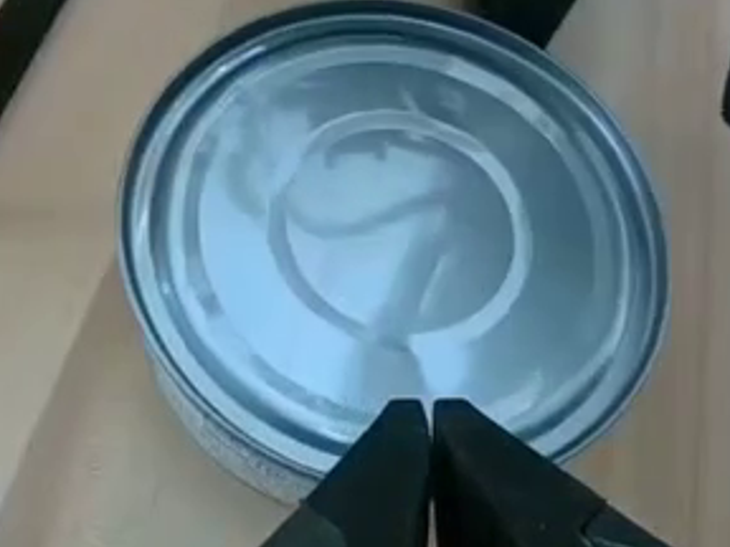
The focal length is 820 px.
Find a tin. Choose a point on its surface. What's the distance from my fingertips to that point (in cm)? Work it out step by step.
Where the fingertips would meet: at (430, 434), depth ≈ 11.0 cm
Tin: at (389, 211), depth ≈ 11.2 cm
Ahead = object depth − fingertip depth = 11.2 − 11.0 = 0.2 cm
Right of the fingertips ≈ -0.5 cm
Down from the fingertips ≈ -3.0 cm
Distance = √(ahead² + right² + down²) = √(0.2² + (-0.5)² + (-3.0)²) = 3.0 cm
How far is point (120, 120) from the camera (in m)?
0.152
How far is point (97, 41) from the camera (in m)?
0.157
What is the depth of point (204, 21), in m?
0.163
